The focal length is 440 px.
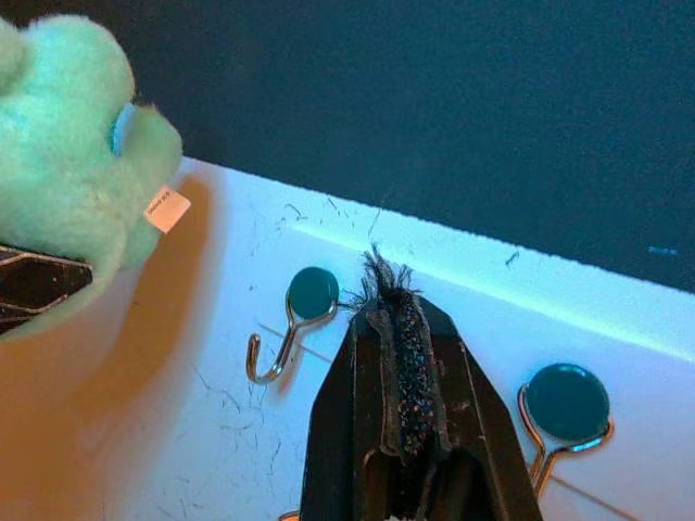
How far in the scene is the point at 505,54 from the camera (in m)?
0.128

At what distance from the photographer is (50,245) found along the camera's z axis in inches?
4.67

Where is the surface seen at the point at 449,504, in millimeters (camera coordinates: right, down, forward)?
(16, 38, 67)

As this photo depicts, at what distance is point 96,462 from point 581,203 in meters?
0.231

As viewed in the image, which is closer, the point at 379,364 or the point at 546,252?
the point at 379,364

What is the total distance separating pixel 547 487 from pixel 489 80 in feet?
0.368

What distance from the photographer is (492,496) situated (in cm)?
6.1

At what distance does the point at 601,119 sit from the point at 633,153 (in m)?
0.012

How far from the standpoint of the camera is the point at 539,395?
4.39 inches

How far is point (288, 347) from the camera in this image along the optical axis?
0.507ft

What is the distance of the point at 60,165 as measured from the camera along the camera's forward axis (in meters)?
0.120

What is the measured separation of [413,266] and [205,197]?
10.5 centimetres

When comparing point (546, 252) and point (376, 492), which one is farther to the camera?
point (546, 252)

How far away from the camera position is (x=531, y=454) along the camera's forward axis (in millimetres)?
110

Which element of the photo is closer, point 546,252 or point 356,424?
point 356,424

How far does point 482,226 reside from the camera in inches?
5.23

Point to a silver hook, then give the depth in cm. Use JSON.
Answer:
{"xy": [287, 348], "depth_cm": 15.5}

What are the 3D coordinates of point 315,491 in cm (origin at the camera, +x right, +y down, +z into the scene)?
(-0.5, 3.4, 6.3)
